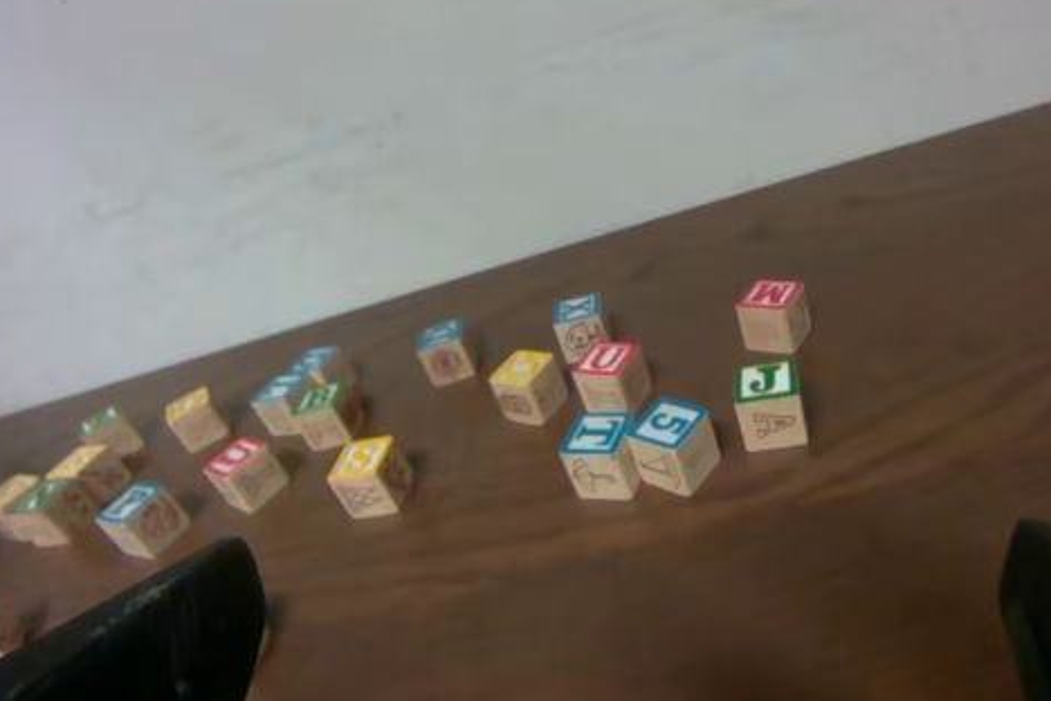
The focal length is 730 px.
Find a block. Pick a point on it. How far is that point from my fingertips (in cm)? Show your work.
Where the fingertips would meet: pixel (615, 601), depth ≈ 9.5 cm
Block: pixel (672, 434), depth ≈ 33.3 cm
Ahead = object depth - fingertip depth = 33.3 - 9.5 = 23.8 cm
Right of the fingertips ≈ 2.6 cm
Down from the fingertips ≈ 1.1 cm
Total distance = sqrt(ahead^2 + right^2 + down^2) = sqrt(23.8^2 + 2.6^2 + 1.1^2) = 24.0 cm
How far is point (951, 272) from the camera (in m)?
0.43
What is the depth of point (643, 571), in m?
0.31
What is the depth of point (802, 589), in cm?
28.1
